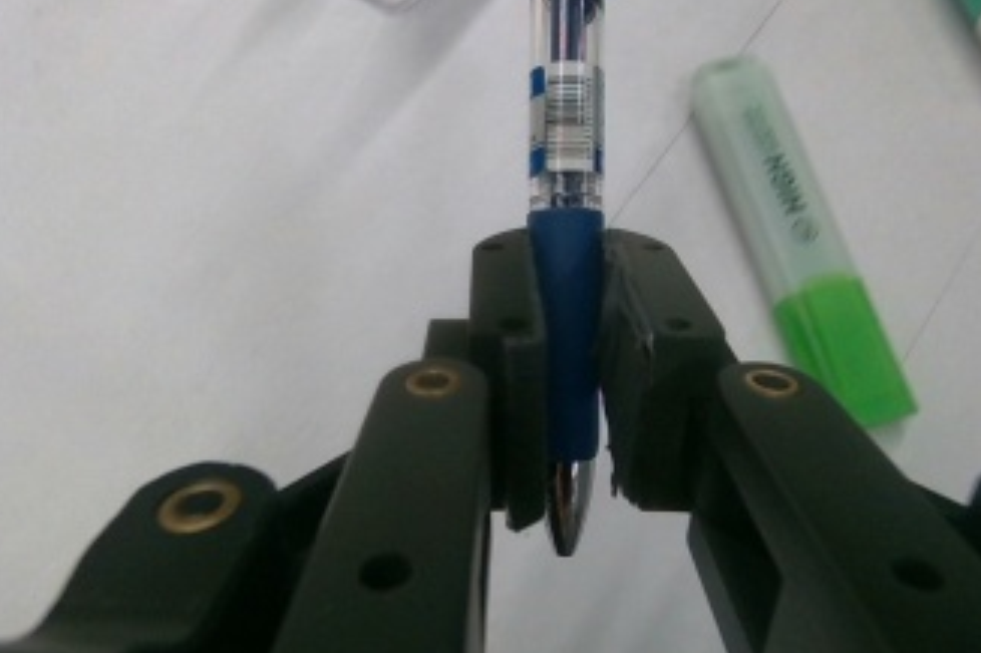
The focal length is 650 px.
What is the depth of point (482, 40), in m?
0.226
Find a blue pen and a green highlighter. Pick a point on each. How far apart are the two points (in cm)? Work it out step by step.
Blue pen: at (558, 91), depth ≈ 9.0 cm
Green highlighter: at (823, 311), depth ≈ 17.2 cm
Gap in the image plane ≈ 8.0 cm
Depth gap = 17.2 - 9.0 = 8.2 cm
Distance = √(gap in the image plane² + depth gap²) = √(8.0² + 8.2²) = 11.5 cm
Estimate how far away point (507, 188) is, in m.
0.207
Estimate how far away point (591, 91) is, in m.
0.091
